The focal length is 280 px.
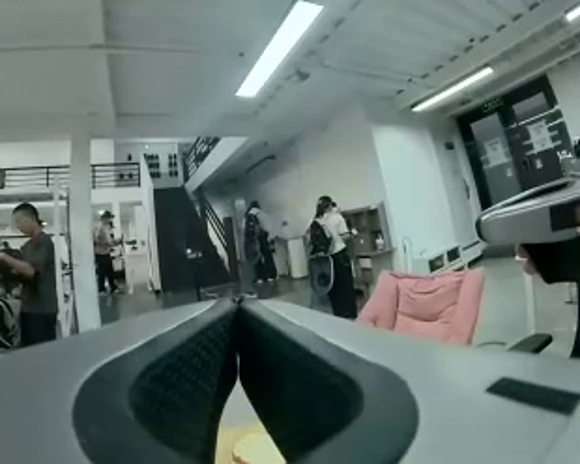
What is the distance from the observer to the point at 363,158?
3.948 m

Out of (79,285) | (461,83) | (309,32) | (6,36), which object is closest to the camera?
(6,36)

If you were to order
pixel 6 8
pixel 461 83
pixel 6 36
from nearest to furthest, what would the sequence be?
pixel 6 8, pixel 6 36, pixel 461 83

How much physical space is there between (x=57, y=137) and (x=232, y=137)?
2528mm

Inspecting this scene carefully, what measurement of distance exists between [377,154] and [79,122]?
3940 mm

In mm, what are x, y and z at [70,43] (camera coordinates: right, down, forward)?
(-1769, -1464, 1512)

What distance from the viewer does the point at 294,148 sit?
492.5 centimetres

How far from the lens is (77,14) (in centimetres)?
125.2

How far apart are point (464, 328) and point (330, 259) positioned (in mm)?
2362

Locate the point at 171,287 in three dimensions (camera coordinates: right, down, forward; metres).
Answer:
(-2.099, 1.072, 4.928)

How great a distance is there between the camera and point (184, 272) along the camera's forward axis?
16.596ft

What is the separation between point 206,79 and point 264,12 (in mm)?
1106

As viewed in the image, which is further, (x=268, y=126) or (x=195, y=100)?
(x=268, y=126)

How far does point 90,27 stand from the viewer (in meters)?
1.257

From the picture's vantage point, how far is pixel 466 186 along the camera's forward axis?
481.7 cm

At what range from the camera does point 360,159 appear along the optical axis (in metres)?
4.007

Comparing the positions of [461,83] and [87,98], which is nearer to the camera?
[87,98]

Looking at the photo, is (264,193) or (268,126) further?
(264,193)

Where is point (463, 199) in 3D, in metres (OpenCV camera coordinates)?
(2.999, -0.443, 4.696)

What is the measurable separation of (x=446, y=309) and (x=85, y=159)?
3640mm

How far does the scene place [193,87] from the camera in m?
2.702

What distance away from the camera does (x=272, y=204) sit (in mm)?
5590

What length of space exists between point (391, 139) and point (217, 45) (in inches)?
111.91
